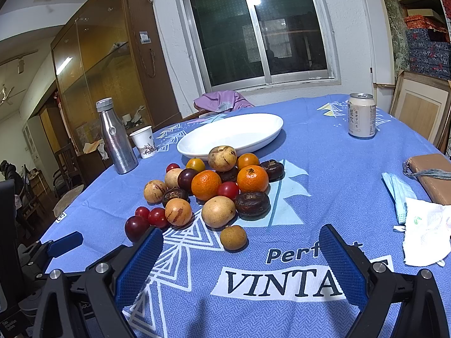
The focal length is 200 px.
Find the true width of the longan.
about 1.1 inches
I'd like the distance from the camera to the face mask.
about 7.2 inches
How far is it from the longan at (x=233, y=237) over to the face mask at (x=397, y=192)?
about 8.1 inches
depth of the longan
about 7.6 inches
